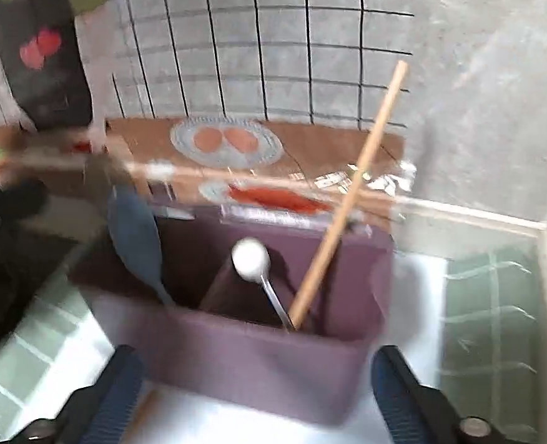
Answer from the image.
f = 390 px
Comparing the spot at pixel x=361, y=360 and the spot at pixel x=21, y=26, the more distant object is the spot at pixel x=21, y=26.
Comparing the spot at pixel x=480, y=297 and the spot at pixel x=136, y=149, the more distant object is the spot at pixel x=136, y=149.
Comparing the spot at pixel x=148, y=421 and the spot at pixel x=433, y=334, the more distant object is the spot at pixel x=433, y=334.
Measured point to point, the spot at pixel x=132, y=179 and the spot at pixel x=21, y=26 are 24.2 cm apart.
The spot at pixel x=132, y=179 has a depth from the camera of 42.3 cm.
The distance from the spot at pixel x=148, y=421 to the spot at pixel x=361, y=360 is 16.7 cm.
